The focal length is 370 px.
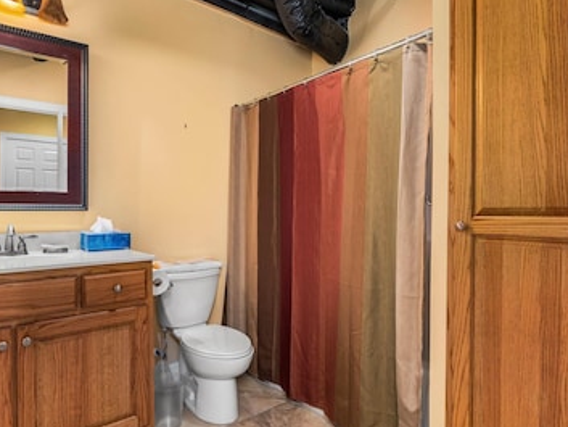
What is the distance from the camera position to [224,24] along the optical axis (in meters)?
2.43

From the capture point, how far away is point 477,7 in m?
1.27

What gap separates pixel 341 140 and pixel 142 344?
51.7 inches

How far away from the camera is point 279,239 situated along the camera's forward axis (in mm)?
2202

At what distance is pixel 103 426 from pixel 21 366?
0.43 metres

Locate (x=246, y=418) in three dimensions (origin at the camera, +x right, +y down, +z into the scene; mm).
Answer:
(-205, 1067, 1937)

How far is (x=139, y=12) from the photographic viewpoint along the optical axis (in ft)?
6.79

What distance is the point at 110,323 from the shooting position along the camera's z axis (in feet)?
4.91

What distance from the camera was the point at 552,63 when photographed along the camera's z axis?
1.12 metres

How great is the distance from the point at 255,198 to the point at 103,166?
2.96 feet

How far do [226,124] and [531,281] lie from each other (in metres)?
1.89

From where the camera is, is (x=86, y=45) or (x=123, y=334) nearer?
(x=123, y=334)

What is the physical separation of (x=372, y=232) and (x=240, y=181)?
1079 millimetres

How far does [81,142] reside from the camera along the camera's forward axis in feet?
6.09

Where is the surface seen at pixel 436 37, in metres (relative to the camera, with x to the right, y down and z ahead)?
(0.55, -0.64, 1.42)

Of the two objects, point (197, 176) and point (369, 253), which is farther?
point (197, 176)

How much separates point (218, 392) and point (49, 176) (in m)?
1.38

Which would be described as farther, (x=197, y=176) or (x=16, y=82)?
(x=197, y=176)

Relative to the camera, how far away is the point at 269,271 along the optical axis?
2264 millimetres

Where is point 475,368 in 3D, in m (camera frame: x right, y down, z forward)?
(0.62, 0.51, 1.27)

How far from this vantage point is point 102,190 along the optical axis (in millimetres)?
1962

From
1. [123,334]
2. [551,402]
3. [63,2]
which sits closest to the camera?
[551,402]

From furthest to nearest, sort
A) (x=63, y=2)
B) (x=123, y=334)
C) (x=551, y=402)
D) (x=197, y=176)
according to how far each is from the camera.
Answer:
1. (x=197, y=176)
2. (x=63, y=2)
3. (x=123, y=334)
4. (x=551, y=402)
